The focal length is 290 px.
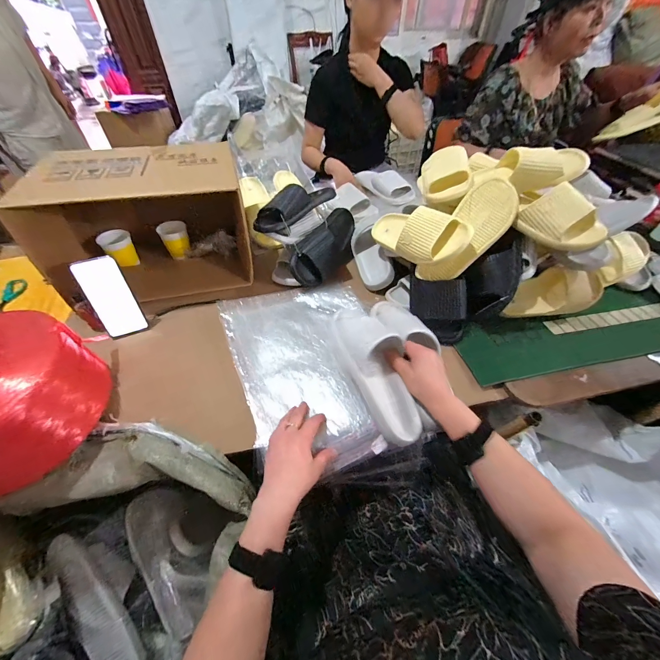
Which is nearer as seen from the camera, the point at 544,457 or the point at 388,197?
the point at 544,457

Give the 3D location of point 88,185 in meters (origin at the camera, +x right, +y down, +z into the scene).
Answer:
(-0.470, -0.281, 0.564)

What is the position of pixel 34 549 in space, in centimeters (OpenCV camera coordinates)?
(-52.9, 39.4, 52.0)

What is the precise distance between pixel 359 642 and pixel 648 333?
0.908 metres

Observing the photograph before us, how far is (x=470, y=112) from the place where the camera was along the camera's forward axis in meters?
1.265

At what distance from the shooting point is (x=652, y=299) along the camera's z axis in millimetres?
810

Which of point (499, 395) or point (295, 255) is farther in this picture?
point (295, 255)

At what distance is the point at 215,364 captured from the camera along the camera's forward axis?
543 millimetres

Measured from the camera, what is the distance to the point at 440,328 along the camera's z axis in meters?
0.635

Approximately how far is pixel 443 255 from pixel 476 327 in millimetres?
193

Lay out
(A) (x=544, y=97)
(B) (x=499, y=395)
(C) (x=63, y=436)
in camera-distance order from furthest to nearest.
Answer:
(A) (x=544, y=97)
(B) (x=499, y=395)
(C) (x=63, y=436)

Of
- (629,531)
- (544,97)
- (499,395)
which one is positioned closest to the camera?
(499,395)

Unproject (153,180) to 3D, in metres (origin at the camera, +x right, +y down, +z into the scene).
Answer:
(-0.367, -0.311, 0.603)

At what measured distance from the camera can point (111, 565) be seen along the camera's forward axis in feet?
1.761

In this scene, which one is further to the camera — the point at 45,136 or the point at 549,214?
the point at 45,136

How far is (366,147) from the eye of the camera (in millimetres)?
1330

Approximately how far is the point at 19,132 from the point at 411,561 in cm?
229.6

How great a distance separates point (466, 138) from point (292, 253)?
110.0 centimetres

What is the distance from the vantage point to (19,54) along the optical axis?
130.0 cm

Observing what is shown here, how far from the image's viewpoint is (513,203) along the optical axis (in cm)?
60.3

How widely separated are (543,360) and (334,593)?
605mm

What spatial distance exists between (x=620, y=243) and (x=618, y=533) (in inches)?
27.34

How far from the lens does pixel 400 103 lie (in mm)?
1088
